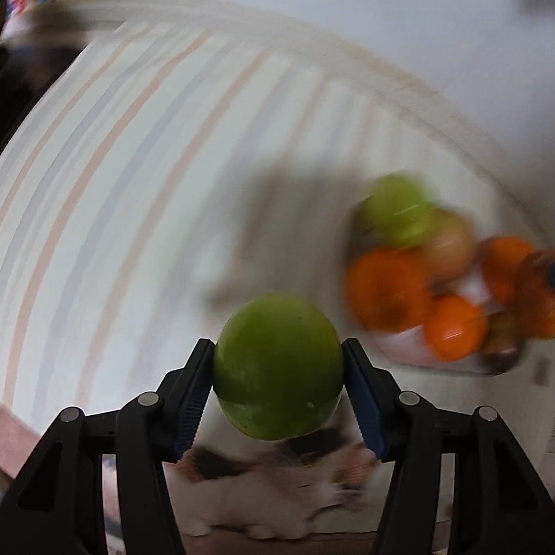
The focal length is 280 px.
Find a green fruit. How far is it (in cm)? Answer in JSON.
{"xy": [278, 361], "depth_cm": 9.0}
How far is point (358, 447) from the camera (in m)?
0.204
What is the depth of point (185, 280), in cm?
19.7
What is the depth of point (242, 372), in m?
0.089
